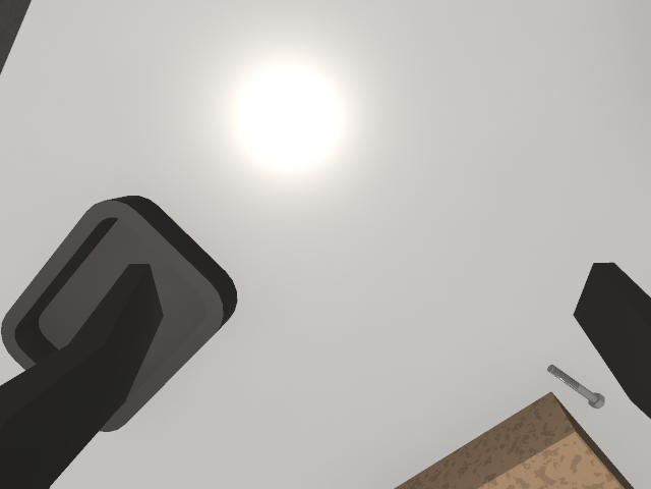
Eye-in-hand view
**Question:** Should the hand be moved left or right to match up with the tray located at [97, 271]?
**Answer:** Left

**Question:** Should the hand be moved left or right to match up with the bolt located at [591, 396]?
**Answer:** Right

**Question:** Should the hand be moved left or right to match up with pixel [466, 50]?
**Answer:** Right

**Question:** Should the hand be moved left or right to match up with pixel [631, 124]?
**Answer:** Right

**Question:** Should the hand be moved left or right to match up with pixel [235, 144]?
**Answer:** Left

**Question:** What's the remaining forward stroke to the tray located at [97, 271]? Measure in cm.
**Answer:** 10.0 cm

